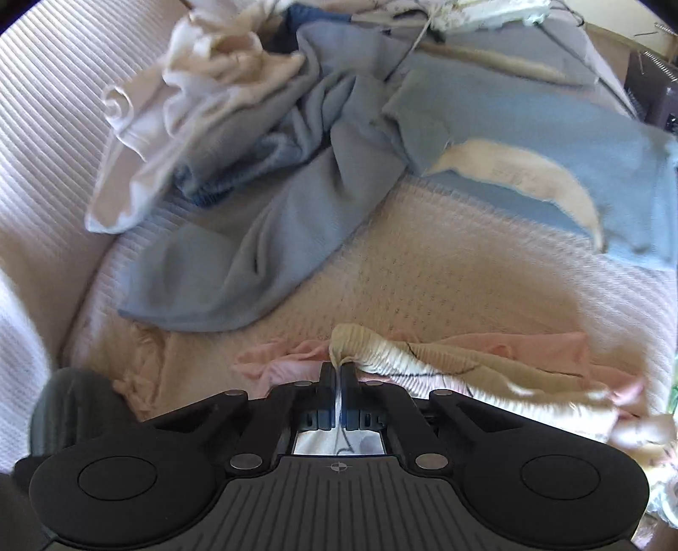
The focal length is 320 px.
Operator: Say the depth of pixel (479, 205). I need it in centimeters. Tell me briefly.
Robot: Close to 21.1 centimetres.
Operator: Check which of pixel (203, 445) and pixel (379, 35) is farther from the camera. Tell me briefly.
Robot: It's pixel (379, 35).
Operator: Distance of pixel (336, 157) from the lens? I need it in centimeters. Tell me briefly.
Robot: I'd estimate 24.3 centimetres.
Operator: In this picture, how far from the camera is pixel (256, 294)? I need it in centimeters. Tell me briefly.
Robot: It's 23.6 centimetres away.
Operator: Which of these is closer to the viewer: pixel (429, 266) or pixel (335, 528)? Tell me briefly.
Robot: Pixel (335, 528) is in front.
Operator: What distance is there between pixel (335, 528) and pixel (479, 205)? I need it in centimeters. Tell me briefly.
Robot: It comes to 22.4 centimetres.
